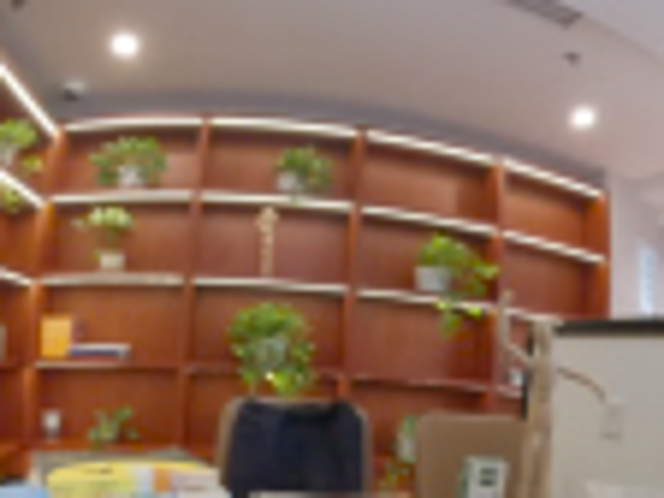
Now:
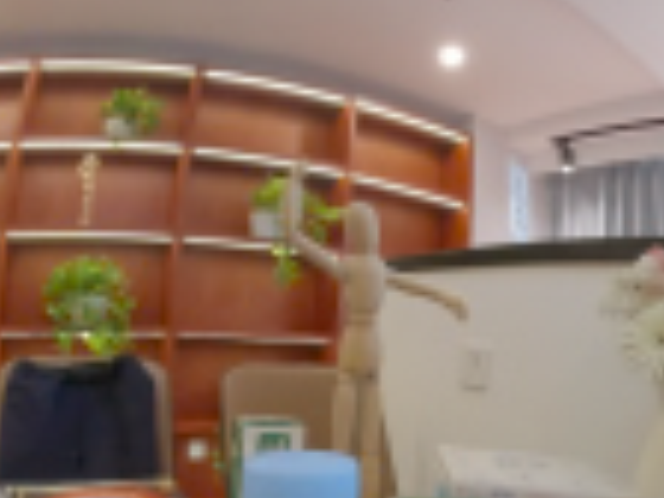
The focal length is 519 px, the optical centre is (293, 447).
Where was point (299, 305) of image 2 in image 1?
[461, 354]
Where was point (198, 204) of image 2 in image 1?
[367, 258]
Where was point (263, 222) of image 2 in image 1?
[427, 276]
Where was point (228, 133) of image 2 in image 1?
[390, 191]
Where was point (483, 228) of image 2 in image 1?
[619, 281]
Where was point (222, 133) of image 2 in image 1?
[385, 191]
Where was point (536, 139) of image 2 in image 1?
out of view
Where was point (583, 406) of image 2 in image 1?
out of view
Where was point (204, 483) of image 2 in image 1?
out of view
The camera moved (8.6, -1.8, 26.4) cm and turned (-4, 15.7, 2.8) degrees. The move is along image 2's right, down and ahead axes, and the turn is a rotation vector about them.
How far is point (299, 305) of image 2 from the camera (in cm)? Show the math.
Match in image 1: (461, 354)
Lens distortion: too large to triangulate
Estimated depth: about 259.9 cm
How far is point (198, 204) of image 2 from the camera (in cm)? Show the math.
Match in image 1: (367, 258)
Lens distortion: too large to triangulate
Estimated depth: about 227.2 cm
